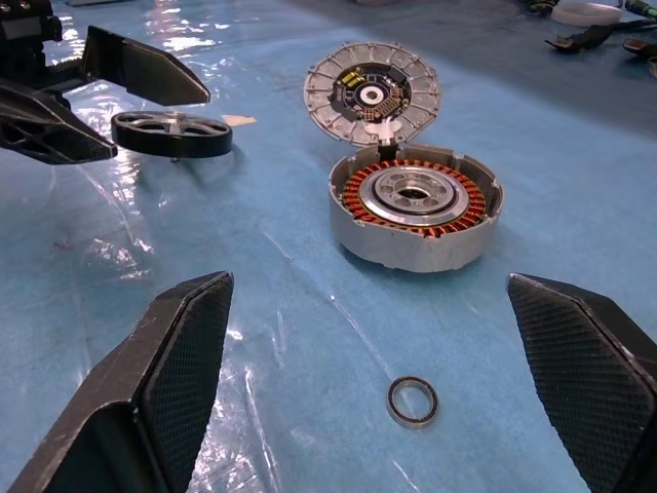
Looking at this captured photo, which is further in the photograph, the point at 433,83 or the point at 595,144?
the point at 595,144

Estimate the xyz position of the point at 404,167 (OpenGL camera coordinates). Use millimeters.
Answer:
(46, 45, -233)

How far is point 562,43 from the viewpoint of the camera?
18.52 inches

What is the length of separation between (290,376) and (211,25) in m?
0.56

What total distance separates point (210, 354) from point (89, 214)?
20.8 centimetres

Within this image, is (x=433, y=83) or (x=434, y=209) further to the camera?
(x=433, y=83)

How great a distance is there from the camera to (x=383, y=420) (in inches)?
5.97

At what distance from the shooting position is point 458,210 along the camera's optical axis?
0.667 feet

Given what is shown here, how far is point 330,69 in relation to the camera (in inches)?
10.22

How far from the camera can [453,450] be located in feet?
0.47

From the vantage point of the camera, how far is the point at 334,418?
15.2 cm

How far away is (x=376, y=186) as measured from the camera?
0.22 m

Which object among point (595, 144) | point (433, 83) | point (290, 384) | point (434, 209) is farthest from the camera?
point (595, 144)

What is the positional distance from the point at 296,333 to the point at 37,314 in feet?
0.41

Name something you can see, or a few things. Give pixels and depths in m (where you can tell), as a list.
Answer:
- spoked rotor (171, 133): 0.265 m
- small metal ring (413, 401)

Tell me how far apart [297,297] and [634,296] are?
6.41 inches

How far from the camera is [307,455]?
0.14m

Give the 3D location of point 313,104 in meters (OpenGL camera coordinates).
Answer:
(-0.006, 0.091, -0.260)
